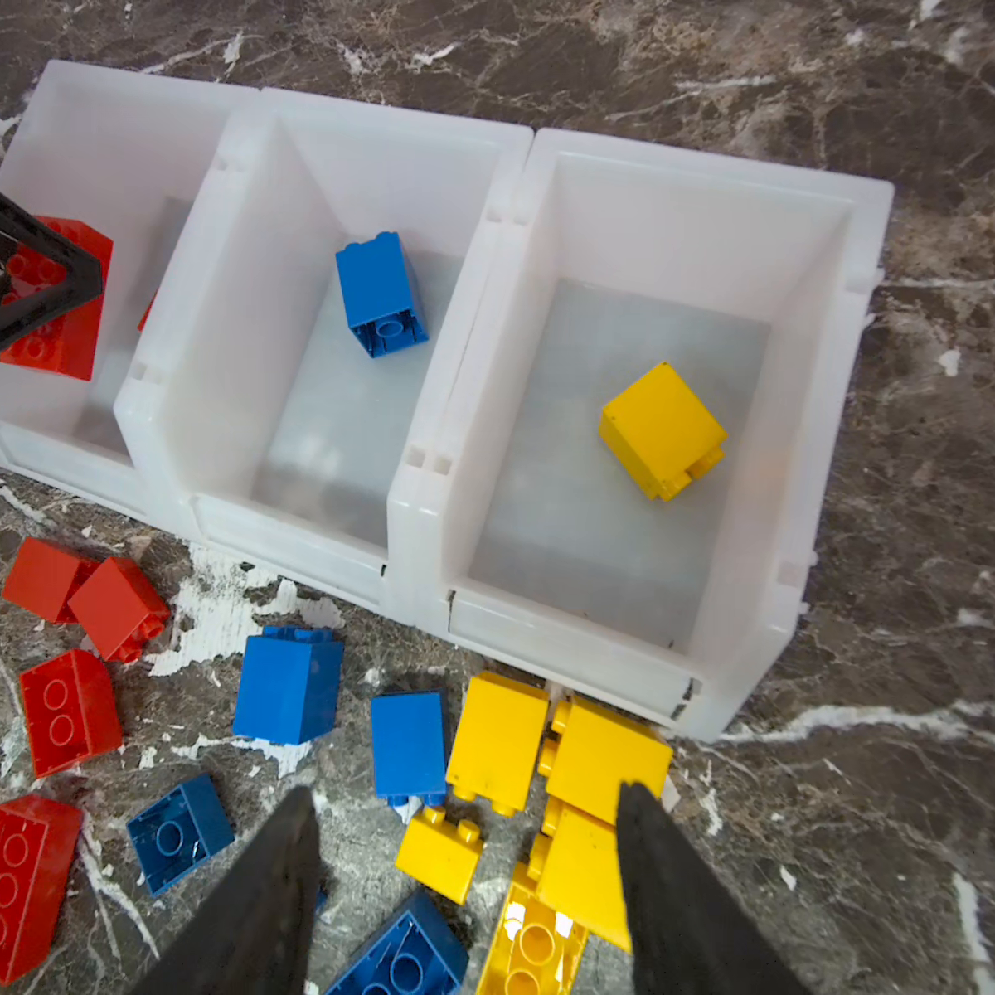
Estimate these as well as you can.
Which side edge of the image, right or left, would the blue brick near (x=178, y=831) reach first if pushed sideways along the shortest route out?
left

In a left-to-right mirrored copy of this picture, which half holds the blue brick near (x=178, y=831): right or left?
right

